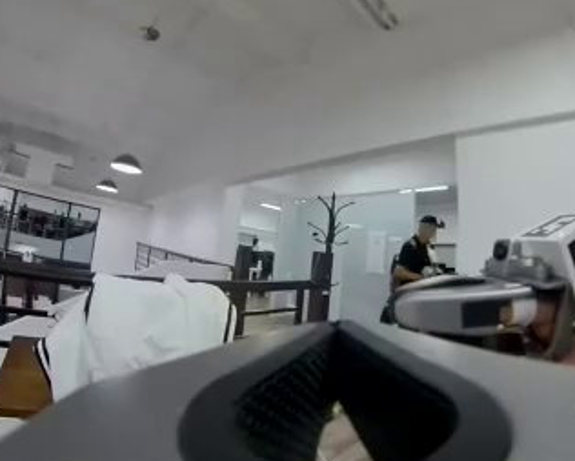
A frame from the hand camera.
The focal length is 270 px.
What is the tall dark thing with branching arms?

A coat rack

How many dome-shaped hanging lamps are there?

There are two dome-shaped hanging lamps.

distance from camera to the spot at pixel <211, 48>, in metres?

3.06 m or so.

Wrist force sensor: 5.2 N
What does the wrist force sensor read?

The wrist force sensor reads 5.2 N.

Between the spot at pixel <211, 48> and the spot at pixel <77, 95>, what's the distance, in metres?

3.12 m or so.

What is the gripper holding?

The gripper doesn't appear to be holding anything.

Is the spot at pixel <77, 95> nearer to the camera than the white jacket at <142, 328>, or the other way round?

That would be the white jacket at <142, 328>.

